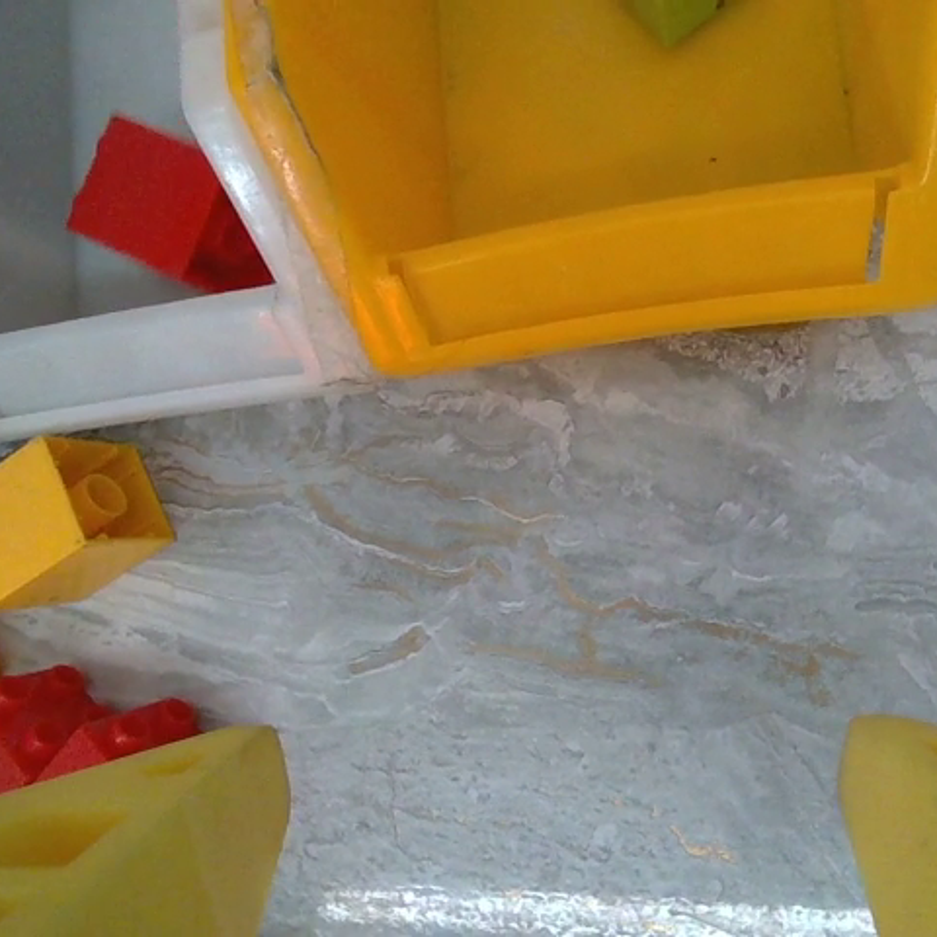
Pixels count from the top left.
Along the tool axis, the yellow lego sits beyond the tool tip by 9.7 cm.
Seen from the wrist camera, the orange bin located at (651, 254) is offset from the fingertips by 1.7 cm right.
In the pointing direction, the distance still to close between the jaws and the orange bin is 7.8 cm.
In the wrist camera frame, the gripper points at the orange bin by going up.
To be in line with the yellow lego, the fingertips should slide 12.6 cm left.
